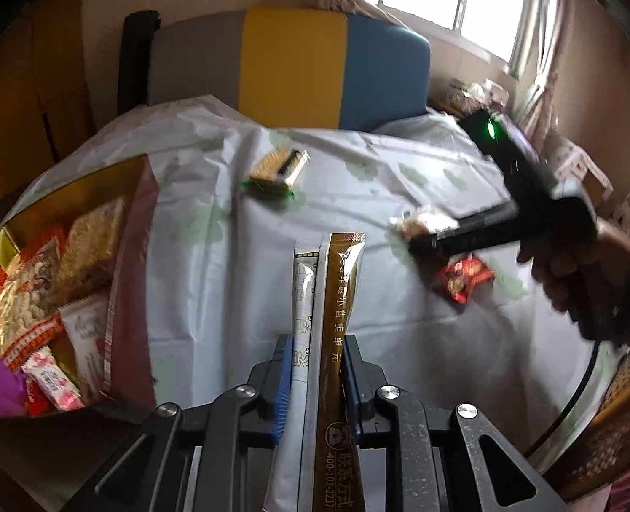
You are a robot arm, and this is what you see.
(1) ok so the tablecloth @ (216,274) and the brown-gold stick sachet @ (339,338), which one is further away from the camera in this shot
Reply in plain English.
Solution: Of the tablecloth @ (216,274) and the brown-gold stick sachet @ (339,338), the camera is farther from the tablecloth.
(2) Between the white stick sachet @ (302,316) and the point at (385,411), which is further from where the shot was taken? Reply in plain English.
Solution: Of the point at (385,411) and the white stick sachet @ (302,316), the more distant from the viewpoint is the white stick sachet @ (302,316).
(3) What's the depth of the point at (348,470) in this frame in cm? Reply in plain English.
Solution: In this image, the depth of the point at (348,470) is roughly 7 centimeters.
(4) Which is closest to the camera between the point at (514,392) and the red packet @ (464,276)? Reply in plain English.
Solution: The point at (514,392) and the red packet @ (464,276) differ in depth, and the closer of them is the point at (514,392).
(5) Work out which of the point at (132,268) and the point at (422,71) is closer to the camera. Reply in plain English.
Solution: Looking at the point at (132,268) and the point at (422,71), what sits nearer the lens is the point at (132,268).
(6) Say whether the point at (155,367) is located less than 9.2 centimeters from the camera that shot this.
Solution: Nope.
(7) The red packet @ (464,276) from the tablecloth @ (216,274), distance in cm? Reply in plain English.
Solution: Between the red packet @ (464,276) and the tablecloth @ (216,274), the distance is 21 centimeters.
